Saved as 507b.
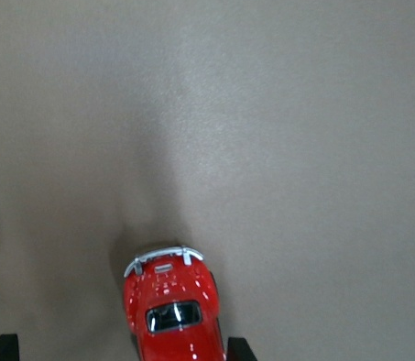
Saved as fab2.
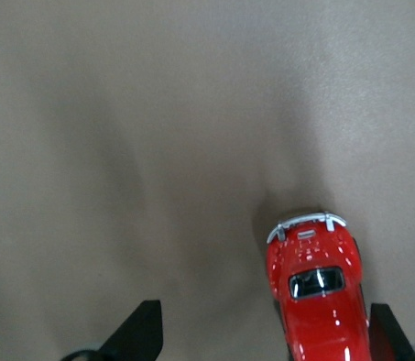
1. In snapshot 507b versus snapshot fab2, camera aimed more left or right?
Right.
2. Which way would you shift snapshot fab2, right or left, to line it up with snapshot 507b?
Left.
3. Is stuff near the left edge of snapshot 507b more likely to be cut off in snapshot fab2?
No.
